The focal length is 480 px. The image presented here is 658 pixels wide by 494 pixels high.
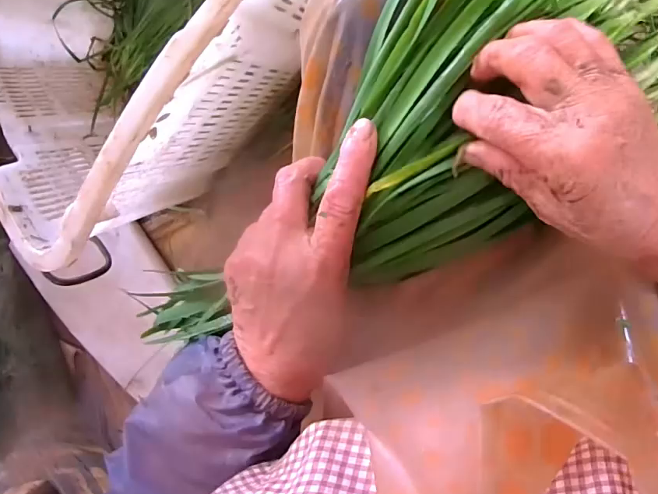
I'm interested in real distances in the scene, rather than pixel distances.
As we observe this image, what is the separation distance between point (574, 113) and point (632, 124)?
0.092 feet

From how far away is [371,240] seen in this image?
260 mm

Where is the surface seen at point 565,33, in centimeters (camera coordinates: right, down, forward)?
(10.4, -9.7, 18.1)

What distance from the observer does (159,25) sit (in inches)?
25.45

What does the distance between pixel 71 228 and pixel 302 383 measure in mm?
305

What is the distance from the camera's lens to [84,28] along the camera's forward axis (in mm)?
731

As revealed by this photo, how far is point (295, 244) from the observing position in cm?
25.4

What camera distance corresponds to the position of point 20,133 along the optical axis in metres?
0.563

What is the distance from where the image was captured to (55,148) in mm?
608

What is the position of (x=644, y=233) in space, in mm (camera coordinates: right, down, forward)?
(143, -3, 185)

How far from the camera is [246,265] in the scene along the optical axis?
0.269 metres

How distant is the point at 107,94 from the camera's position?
711mm

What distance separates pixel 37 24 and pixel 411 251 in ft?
2.423

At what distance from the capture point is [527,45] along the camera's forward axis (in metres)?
0.181

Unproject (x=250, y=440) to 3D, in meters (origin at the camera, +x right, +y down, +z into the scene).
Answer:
(-0.050, 0.110, 0.258)
